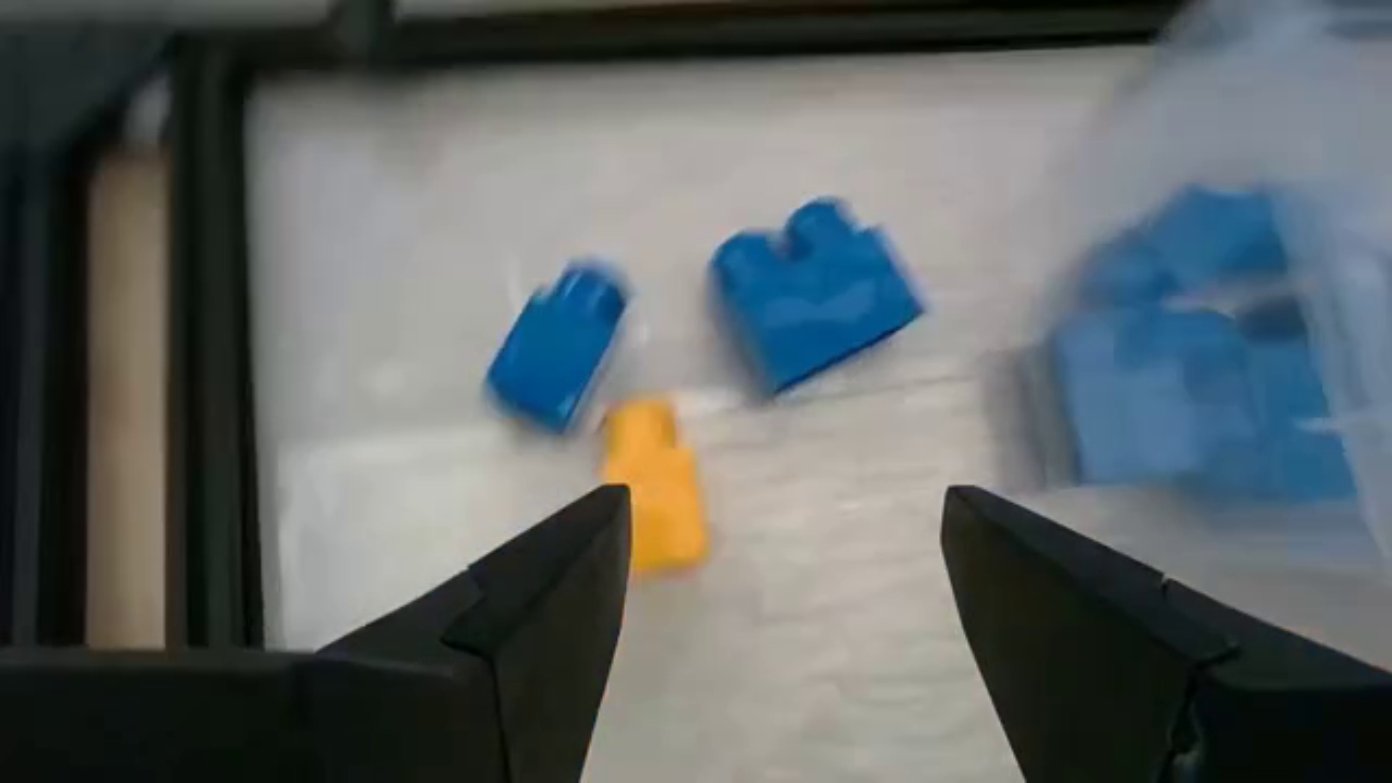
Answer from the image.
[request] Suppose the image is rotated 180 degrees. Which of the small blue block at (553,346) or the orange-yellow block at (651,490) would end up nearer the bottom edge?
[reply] the small blue block
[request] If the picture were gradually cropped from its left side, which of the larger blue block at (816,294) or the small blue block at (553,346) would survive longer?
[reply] the larger blue block
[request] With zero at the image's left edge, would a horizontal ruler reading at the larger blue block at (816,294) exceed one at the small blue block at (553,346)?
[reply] yes
